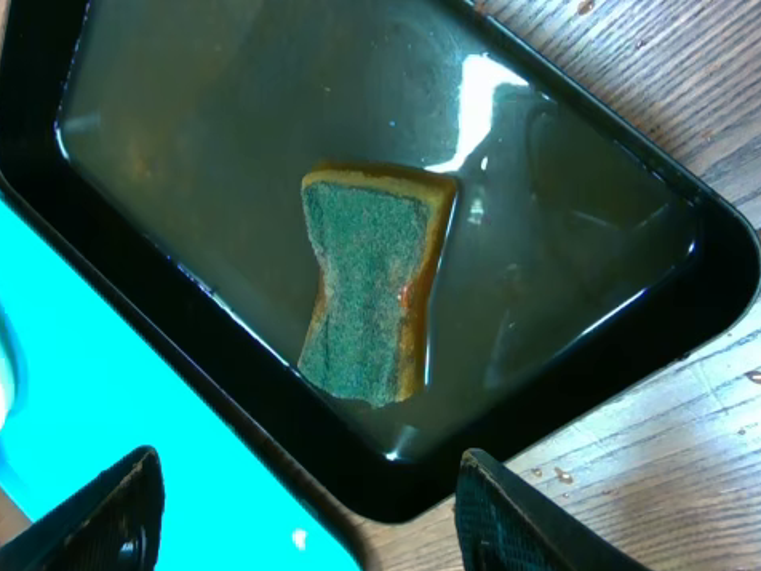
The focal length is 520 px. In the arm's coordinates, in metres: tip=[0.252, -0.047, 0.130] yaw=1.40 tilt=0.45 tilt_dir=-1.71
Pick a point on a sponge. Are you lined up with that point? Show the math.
Sponge: at (378, 207)
Going straight down, the gripper lands at: (457, 244)
Offset right in the picture: about -0.026 m
Offset up in the picture: about 0.017 m
Picture right, in the arm's axes = (cos(yaw), sin(yaw)) = (cos(1.40), sin(1.40)) = (0.170, 0.985)
Picture up, in the arm's axes = (-sin(yaw), cos(yaw)) = (-0.985, 0.170)
Move = offset right * picture right + offset up * picture up = -0.026 * (0.170, 0.985) + 0.017 * (-0.985, 0.170) = (-0.021, -0.023) m
New position = tip + move = (0.252, -0.047) + (-0.021, -0.023) = (0.231, -0.070) m
Length of the move = sqrt((-0.021)^2 + (-0.023)^2) = 0.031 m
Lined up (within 0.02 m)? 0.031 >= 0.02, so no
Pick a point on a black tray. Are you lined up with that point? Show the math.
Black tray: at (683, 312)
Going straight down, the gripper lands at: (457, 244)
Offset right in the picture: about 0.075 m
Offset up in the picture: about -0.004 m
Picture right, in the arm's axes = (cos(yaw), sin(yaw)) = (cos(1.40), sin(1.40)) = (0.170, 0.985)
Picture up, in the arm's axes = (-sin(yaw), cos(yaw)) = (-0.985, 0.170)
Move = offset right * picture right + offset up * picture up = 0.075 * (0.170, 0.985) + (-0.004) * (-0.985, 0.170) = (0.017, 0.073) m
New position = tip + move = (0.252, -0.047) + (0.017, 0.073) = (0.269, 0.026) m
Length of the move = sqrt(0.017^2 + 0.073^2) = 0.075 m
Lined up (within 0.02 m)? 0.075 >= 0.02, so no
